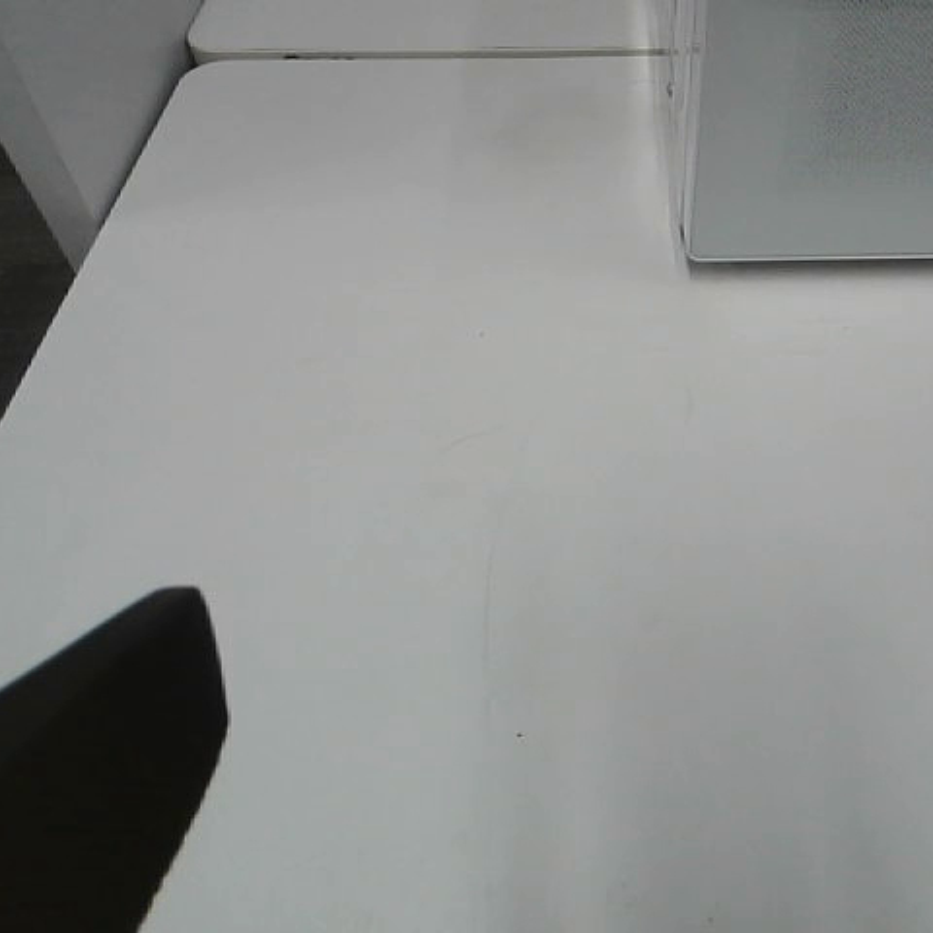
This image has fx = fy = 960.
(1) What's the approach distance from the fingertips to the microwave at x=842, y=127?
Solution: 0.385 m.
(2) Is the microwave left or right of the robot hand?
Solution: Right.
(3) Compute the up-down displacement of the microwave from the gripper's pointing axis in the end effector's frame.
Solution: Up: 0.041 m.
